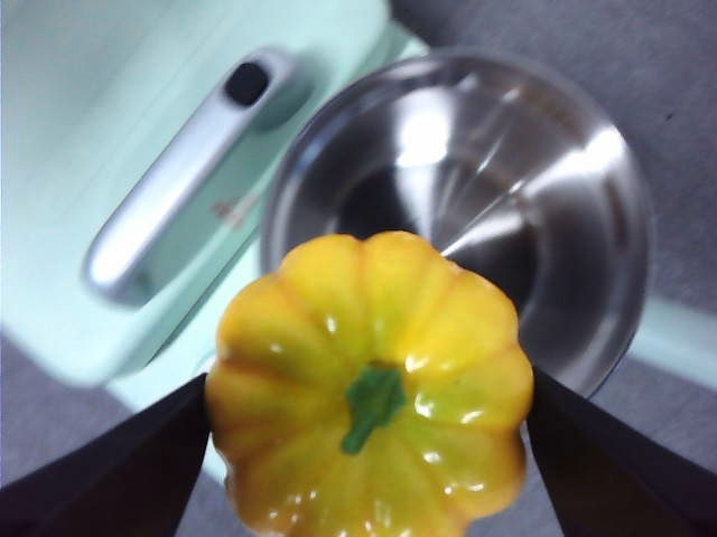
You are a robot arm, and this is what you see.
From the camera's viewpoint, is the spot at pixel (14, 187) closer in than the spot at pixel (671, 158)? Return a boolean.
true

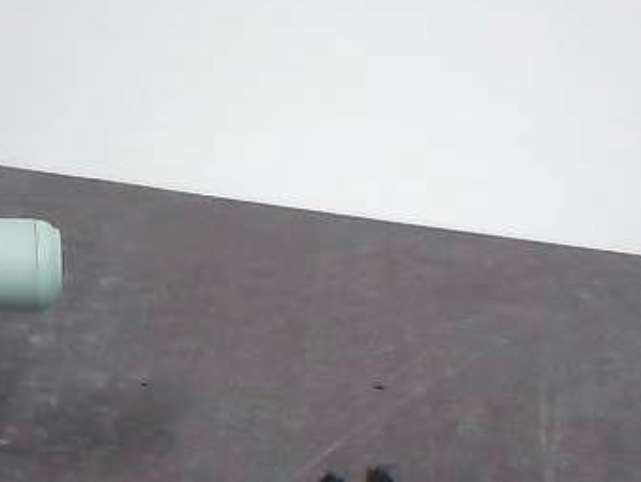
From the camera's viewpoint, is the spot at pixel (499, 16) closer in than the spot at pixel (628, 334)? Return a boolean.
false

